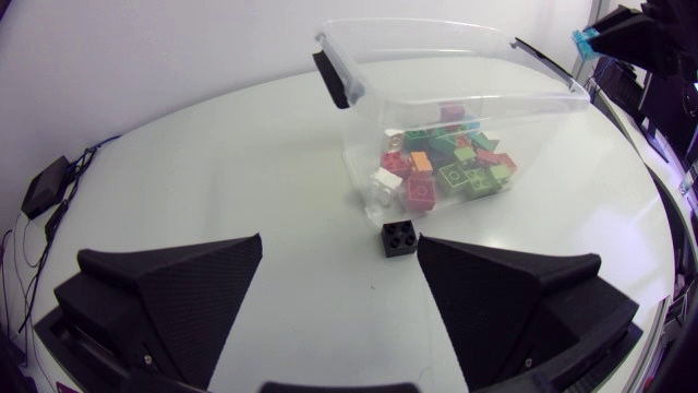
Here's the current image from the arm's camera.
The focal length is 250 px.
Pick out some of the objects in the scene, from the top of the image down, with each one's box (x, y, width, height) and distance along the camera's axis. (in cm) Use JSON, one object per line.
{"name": "clear plastic bin", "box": [316, 19, 273, 206], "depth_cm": 12.5}
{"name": "red toy brick", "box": [441, 105, 24, 17], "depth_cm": 12.5}
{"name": "white toy brick", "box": [385, 129, 20, 24], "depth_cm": 15.5}
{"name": "green toy brick", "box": [404, 130, 26, 22], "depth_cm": 15.9}
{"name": "green toy brick", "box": [471, 133, 27, 19], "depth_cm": 17.6}
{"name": "green toy brick", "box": [454, 146, 23, 20], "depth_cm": 19.1}
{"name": "red toy brick", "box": [477, 148, 24, 17], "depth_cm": 19.9}
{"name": "orange toy brick", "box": [409, 152, 24, 26], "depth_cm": 18.6}
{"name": "red toy brick", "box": [381, 152, 28, 26], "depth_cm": 17.6}
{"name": "green toy brick", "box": [436, 164, 32, 32], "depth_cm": 22.0}
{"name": "green toy brick", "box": [488, 165, 24, 21], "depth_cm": 24.2}
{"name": "white toy brick", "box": [371, 167, 31, 39], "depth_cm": 20.2}
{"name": "green toy brick", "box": [464, 168, 31, 31], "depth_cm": 25.1}
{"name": "red toy brick", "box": [405, 178, 30, 34], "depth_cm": 22.9}
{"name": "black toy brick", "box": [381, 221, 37, 37], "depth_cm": 23.9}

